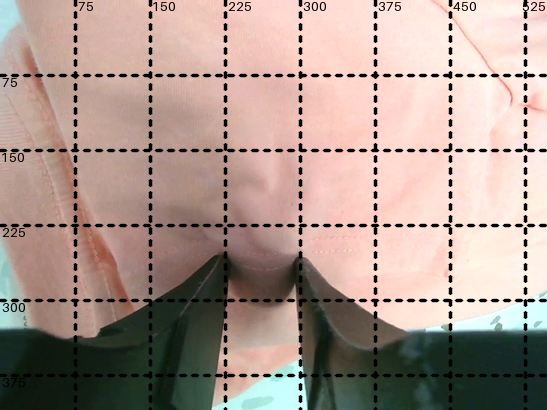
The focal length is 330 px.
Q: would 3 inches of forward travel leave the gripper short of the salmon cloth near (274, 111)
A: nope
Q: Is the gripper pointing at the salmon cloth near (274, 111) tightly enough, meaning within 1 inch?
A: nope
